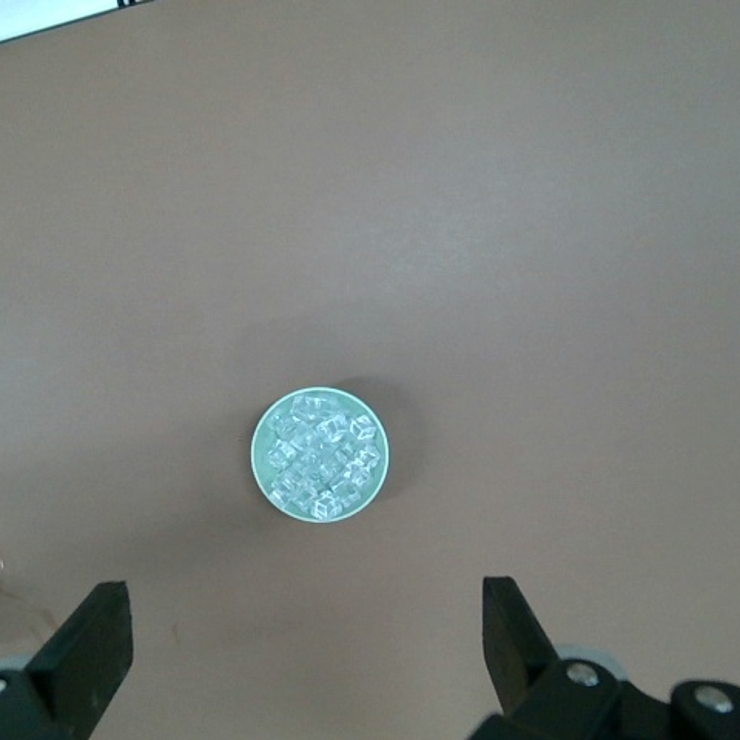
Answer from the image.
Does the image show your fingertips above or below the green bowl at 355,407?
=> below
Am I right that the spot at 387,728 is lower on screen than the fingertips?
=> yes
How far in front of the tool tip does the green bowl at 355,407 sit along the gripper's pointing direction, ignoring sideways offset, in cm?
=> 42.2
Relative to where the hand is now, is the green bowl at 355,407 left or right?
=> right
